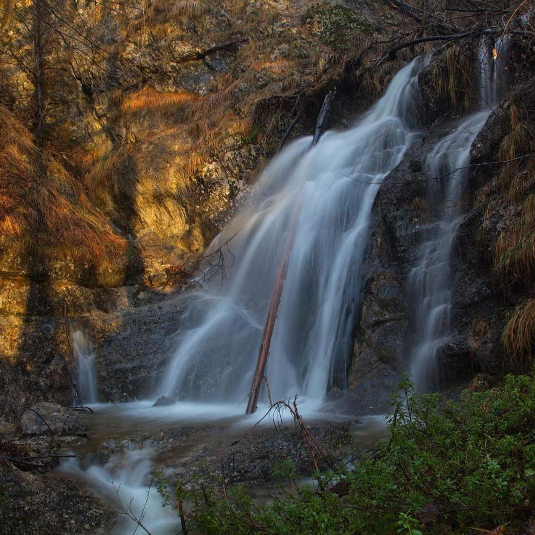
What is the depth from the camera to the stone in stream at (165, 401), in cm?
698.4
